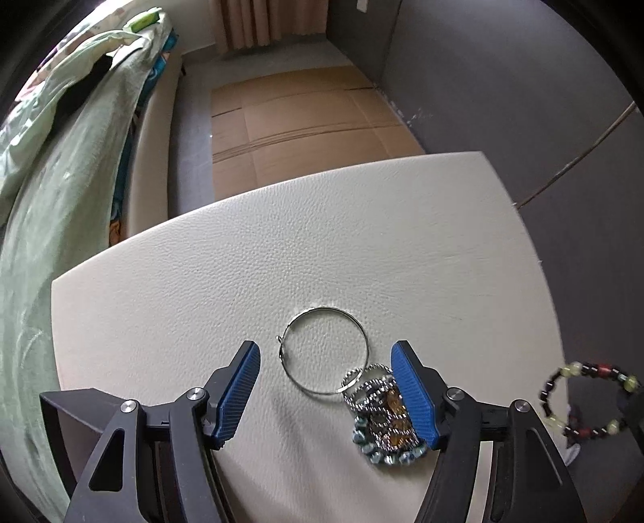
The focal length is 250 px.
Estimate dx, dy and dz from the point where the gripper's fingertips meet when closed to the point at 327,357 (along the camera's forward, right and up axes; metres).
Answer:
(0.004, 0.002, -0.009)

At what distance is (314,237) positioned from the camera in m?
0.15

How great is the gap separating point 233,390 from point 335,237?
105mm

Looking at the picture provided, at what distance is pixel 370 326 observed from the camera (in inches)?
5.50

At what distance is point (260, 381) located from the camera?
130 millimetres

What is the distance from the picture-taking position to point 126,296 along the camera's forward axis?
134 mm

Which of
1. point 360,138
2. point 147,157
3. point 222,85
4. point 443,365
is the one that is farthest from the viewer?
point 222,85

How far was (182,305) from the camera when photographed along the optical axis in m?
0.14

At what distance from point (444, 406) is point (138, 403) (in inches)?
4.20

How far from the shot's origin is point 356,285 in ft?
0.47

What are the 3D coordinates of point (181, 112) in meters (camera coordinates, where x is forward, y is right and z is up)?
(0.750, -0.613, 0.717)

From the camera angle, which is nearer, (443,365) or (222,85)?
(443,365)

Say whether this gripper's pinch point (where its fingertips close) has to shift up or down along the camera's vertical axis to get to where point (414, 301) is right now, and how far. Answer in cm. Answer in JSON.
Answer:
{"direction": "up", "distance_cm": 2.1}

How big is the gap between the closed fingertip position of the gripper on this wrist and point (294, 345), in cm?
1.7

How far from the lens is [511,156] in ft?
1.32

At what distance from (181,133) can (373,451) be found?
106.9 cm

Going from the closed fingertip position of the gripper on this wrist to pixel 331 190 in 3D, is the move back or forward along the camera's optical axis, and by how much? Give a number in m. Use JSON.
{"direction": "forward", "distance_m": 0.029}

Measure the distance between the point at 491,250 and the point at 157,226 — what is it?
247mm

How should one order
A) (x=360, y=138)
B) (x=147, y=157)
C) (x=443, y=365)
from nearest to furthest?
(x=443, y=365), (x=147, y=157), (x=360, y=138)

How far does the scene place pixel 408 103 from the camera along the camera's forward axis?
2.230 ft

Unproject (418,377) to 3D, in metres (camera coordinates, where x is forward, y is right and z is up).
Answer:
(0.083, 0.035, -0.037)

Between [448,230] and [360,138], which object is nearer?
[448,230]

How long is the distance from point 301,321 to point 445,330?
0.292 feet

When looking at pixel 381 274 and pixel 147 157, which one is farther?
pixel 147 157

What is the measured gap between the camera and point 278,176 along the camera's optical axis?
673mm

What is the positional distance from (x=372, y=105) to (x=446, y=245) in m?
0.91

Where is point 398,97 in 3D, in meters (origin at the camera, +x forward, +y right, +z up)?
(0.714, 0.277, 0.682)
